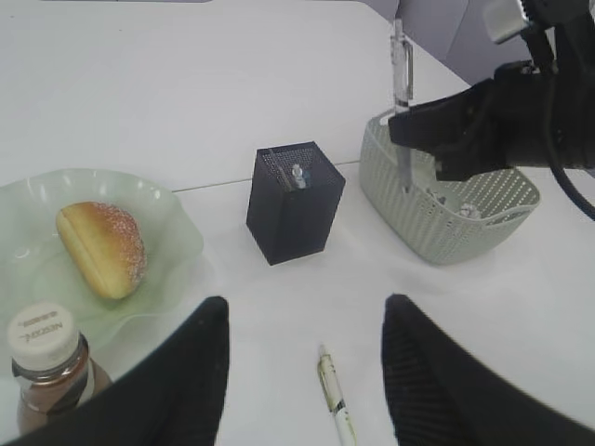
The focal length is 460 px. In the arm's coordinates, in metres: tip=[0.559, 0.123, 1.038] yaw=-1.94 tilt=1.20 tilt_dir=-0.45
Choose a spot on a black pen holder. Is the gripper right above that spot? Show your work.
Black pen holder: pixel (298, 185)
Spot straight below the gripper: below the picture
Offset right in the picture ≈ 0.031 m
Offset up in the picture ≈ 0.272 m
Picture right, in the arm's axes = (cos(yaw), sin(yaw)) = (cos(-1.94), sin(-1.94)) = (-0.361, -0.933)
Picture up, in the arm's axes = (-sin(yaw), cos(yaw)) = (0.933, -0.361)
Move = offset right · picture right + offset up · picture up = 0.031 · (-0.361, -0.933) + 0.272 · (0.933, -0.361) = (0.243, -0.127) m
New position = tip + move = (0.559, 0.123) + (0.243, -0.127) = (0.802, -0.004) m
Length of the move = √(0.243² + (-0.127)²) = 0.274 m
Lined up (within 0.02 m)? 0.274 ≥ 0.02, so no
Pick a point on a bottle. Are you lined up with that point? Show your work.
Bottle: pixel (57, 373)
Spot straight below the gripper: below the picture
Offset right in the picture ≈ -0.103 m
Offset up in the picture ≈ 0.050 m
Picture right, in the arm's axes = (cos(yaw), sin(yaw)) = (cos(-1.94), sin(-1.94)) = (-0.361, -0.933)
Picture up, in the arm's axes = (-sin(yaw), cos(yaw)) = (0.933, -0.361)
Move = offset right · picture right + offset up · picture up = -0.103 · (-0.361, -0.933) + 0.050 · (0.933, -0.361) = (0.084, 0.078) m
New position = tip + move = (0.559, 0.123) + (0.084, 0.078) = (0.643, 0.201) m
Length of the move = √(0.084² + 0.078²) = 0.115 m
Lined up (within 0.02 m)? 0.115 ≥ 0.02, so no
